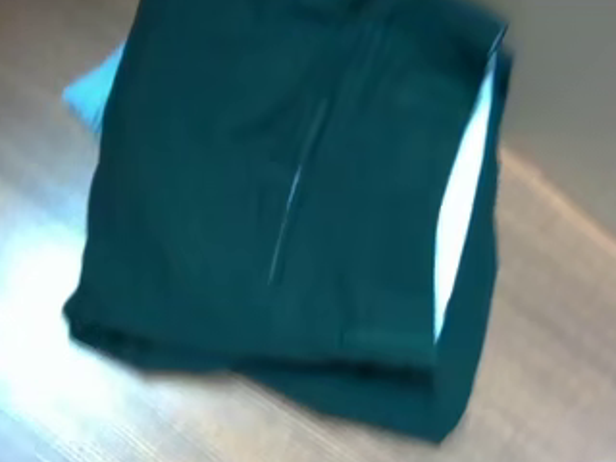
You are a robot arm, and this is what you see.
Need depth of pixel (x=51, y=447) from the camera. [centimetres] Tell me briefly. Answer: Seen from the camera, pixel (x=51, y=447) lies at a depth of 38.8 cm.
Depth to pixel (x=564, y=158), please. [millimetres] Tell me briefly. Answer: Looking through the camera, pixel (x=564, y=158) is about 473 mm away.
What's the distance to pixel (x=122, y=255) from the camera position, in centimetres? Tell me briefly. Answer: The z-distance from the camera to pixel (x=122, y=255) is 37.6 cm.
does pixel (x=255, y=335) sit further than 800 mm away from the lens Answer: No.
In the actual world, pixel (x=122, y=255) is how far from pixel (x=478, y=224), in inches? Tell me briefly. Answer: The real-world distance between pixel (x=122, y=255) and pixel (x=478, y=224) is approximately 9.0 in.
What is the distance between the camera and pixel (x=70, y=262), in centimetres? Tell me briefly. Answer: The z-distance from the camera to pixel (x=70, y=262) is 42.5 cm.
